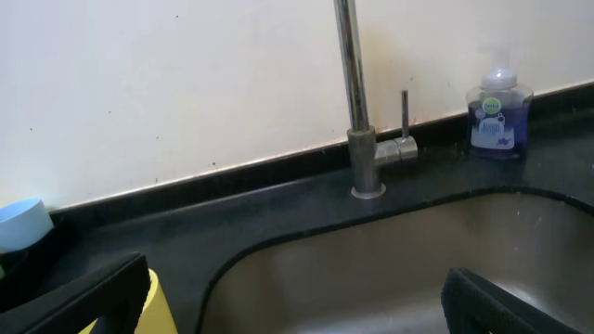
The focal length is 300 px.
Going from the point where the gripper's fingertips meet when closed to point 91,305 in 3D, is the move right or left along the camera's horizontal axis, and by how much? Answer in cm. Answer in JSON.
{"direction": "left", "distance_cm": 4.8}

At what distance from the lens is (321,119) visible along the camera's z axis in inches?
18.17

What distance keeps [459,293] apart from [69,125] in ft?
1.740

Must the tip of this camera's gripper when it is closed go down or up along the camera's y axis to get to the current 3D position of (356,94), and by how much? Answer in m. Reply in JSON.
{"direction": "up", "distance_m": 0.119}

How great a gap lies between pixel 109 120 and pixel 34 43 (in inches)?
5.03

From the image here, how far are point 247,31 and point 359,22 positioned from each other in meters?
0.154

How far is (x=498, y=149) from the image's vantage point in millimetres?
409

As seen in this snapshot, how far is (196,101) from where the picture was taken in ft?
1.447

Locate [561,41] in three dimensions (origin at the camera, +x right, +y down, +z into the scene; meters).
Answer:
(0.393, -0.191, 0.447)

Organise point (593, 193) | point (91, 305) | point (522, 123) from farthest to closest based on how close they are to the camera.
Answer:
point (522, 123)
point (593, 193)
point (91, 305)

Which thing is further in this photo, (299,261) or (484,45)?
(484,45)

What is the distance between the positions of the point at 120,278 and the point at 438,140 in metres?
0.485

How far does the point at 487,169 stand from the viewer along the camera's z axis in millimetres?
393

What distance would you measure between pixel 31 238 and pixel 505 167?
0.644 m

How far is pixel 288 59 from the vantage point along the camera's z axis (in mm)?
428

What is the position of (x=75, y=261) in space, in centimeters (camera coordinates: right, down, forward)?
(-30.3, 12.6, 41.5)

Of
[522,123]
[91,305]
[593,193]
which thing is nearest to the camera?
[91,305]

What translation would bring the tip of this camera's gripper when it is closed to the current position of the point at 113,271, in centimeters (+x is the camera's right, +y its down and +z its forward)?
(-5.0, -0.3, -1.8)

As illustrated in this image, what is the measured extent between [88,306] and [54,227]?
1.604 feet

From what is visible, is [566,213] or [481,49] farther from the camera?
[481,49]

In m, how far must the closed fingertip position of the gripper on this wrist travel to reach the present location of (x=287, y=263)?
0.272

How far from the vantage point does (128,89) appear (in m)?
0.429

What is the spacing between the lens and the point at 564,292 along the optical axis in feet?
1.025

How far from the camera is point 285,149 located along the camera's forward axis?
1.558 ft

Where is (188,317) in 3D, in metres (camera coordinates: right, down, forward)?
(-0.100, 0.139, 0.284)

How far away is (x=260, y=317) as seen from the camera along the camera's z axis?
13.64 inches

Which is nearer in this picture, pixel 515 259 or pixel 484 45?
pixel 515 259
